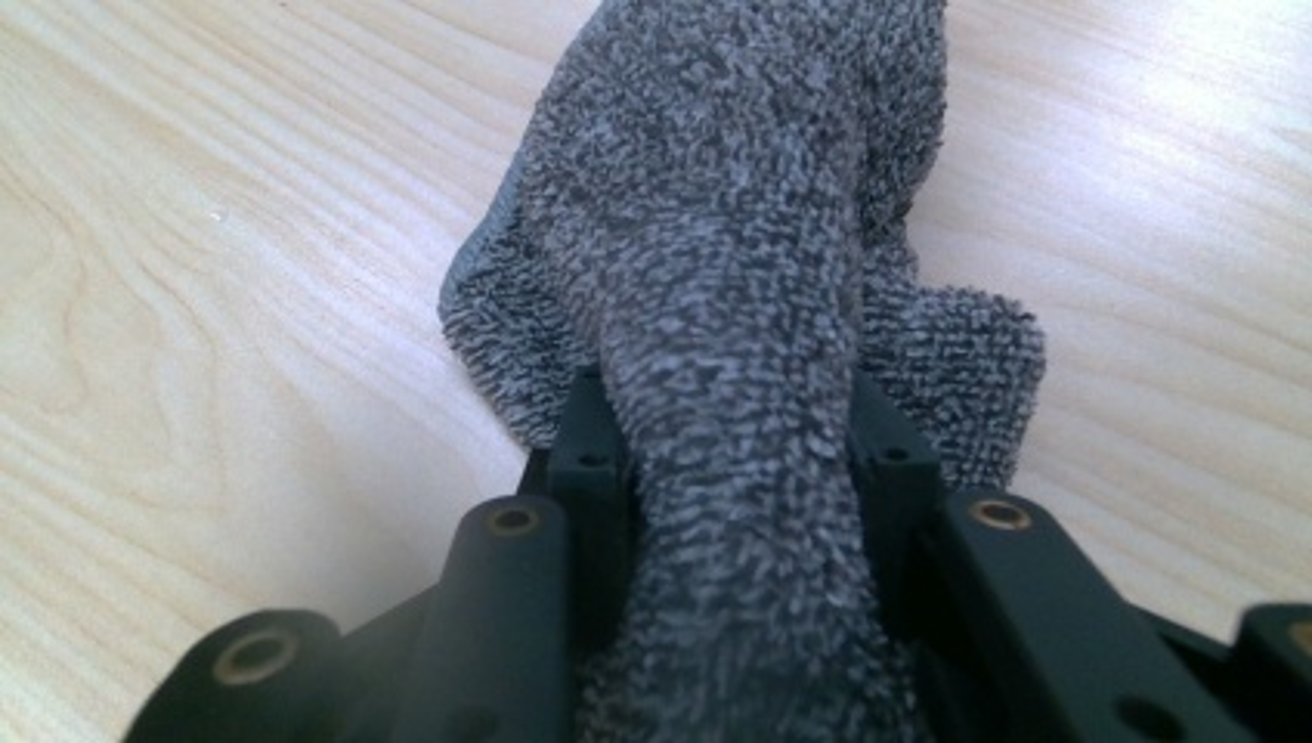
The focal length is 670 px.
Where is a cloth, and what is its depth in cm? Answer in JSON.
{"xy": [728, 311], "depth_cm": 7.9}
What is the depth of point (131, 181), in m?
0.15
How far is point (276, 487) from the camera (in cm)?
12.4
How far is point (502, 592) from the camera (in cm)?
6.1
